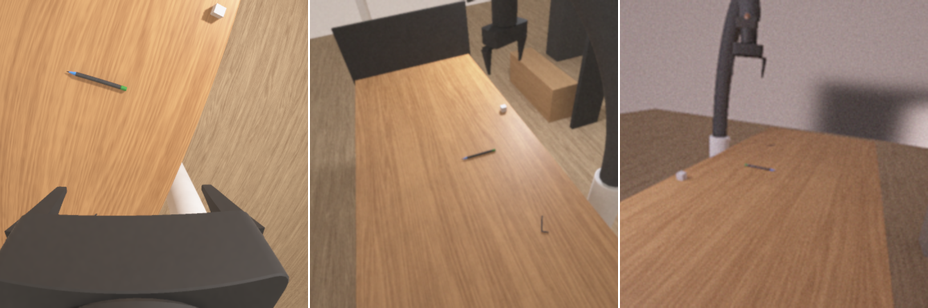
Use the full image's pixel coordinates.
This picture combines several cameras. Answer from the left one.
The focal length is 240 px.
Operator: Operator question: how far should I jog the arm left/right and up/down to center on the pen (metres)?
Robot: Left by 0.061m, up by 0.055m
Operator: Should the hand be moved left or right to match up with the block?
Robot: Right
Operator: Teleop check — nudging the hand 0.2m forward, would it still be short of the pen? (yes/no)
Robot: Yes
